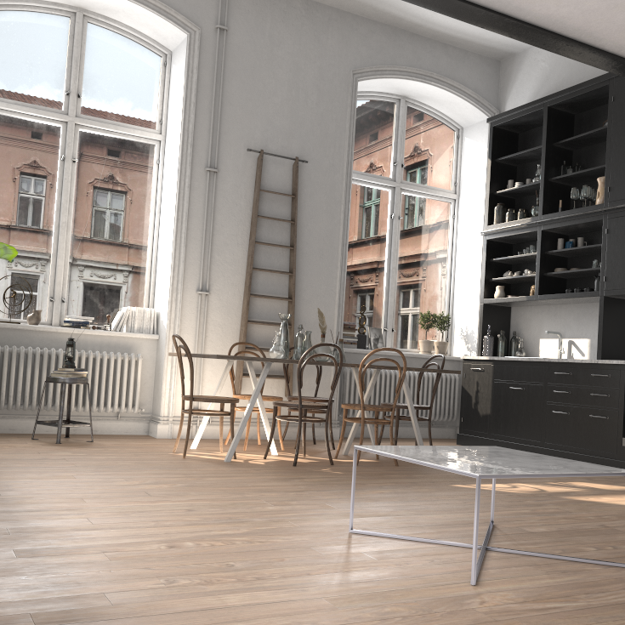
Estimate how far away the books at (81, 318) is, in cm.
685.5
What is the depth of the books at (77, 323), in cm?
683.6
